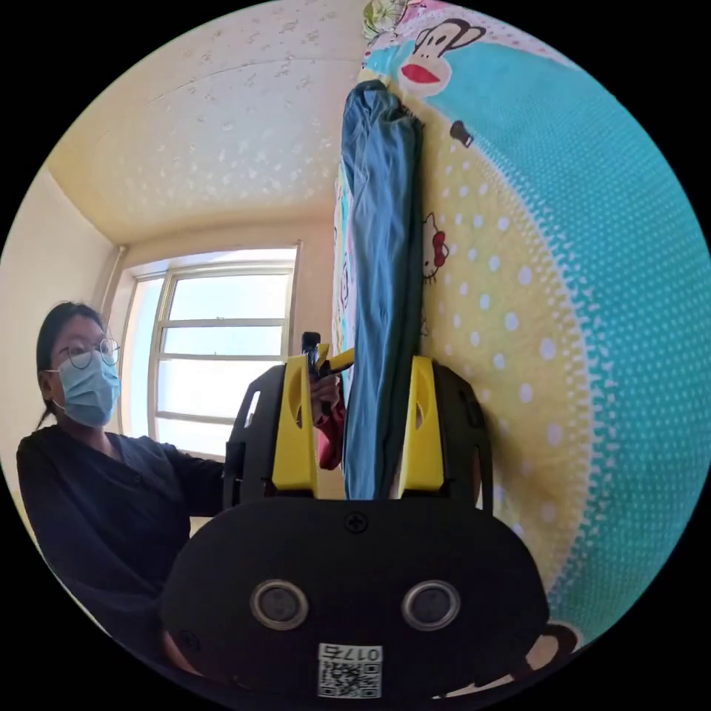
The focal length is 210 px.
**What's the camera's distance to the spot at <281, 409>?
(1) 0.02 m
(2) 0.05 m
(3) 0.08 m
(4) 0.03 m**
3

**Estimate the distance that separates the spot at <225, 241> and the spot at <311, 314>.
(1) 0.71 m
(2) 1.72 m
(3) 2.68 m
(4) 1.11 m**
4

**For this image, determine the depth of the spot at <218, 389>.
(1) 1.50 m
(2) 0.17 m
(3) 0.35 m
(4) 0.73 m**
1

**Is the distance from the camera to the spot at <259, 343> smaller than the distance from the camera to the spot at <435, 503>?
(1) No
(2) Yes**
1

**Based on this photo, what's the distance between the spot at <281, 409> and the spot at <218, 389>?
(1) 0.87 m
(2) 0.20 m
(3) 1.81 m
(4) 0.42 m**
3

